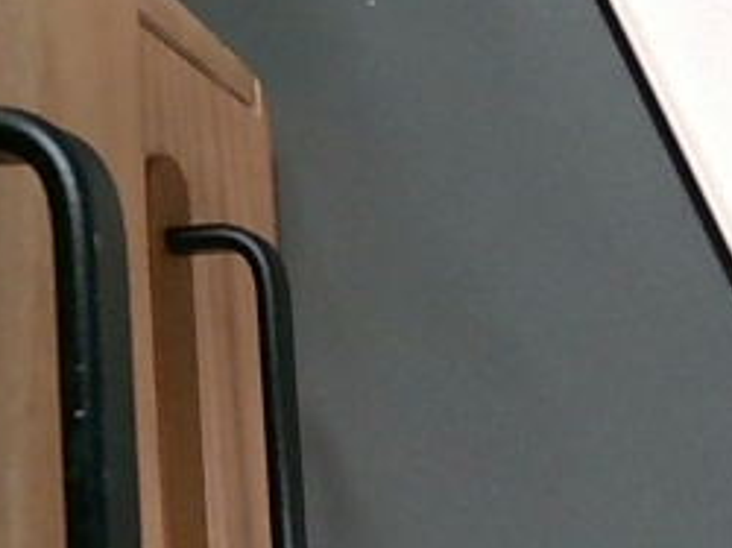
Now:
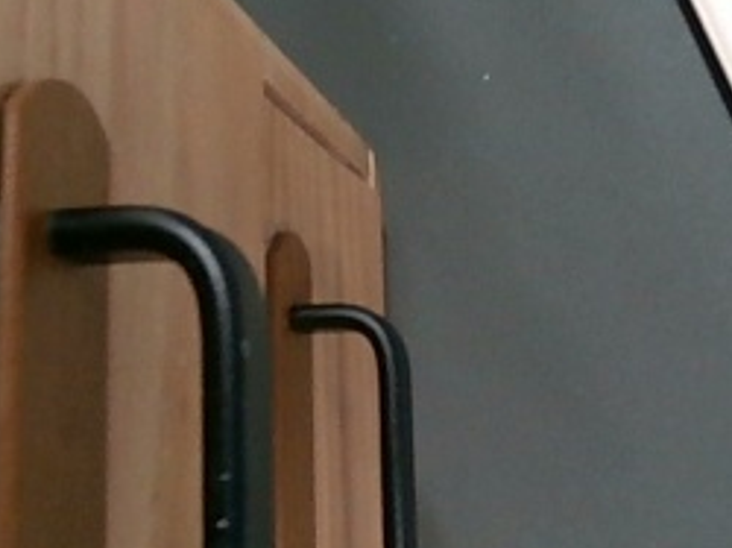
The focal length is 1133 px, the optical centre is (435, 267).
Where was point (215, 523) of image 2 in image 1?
[72, 413]
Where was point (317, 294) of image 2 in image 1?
[196, 217]
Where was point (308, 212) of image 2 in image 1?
[187, 136]
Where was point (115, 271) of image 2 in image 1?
out of view
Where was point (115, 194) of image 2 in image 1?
out of view
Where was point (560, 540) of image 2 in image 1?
[457, 455]
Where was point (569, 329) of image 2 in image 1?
[460, 249]
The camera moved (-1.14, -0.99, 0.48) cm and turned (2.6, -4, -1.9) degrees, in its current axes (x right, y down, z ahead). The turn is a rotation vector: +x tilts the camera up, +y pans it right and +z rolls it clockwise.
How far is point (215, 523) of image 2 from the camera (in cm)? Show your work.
Same point in image 1: (72, 413)
Lens distortion: small
Without the rotation = (72, 413) rotated by (-2.6, 4, 1.9) degrees = (150, 452)
Disparity in y = 452 - 523 = -71 px
Pixels from centre = 452 - 267 = 185 px
Depth = (focal length * move down - pixels from centre * move ahead) / disparity = (1133 * (-0.99) - 185 * 0.48) / (-71) = (-1121.67 - 88.8) / (-71) = -1210.47 / (-71) = 17.0 cm
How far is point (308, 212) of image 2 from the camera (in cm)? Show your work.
Same point in image 1: (187, 136)
Lens distortion: small
Without the rotation = (187, 136) rotated by (-2.6, 4, 1.9) degrees = (273, 182)
Disparity in x = 273 - 308 = -35 px
Pixels from centre = 273 - 435 = -162 px
Depth = (focal length * move right - pixels from centre * move ahead) / disparity = (1133 * (-1.14) - (-162) * 0.48) / (-35) = (-1291.62 - (-77.76)) / (-35) = -1213.86 / (-35) = 34.7 cm
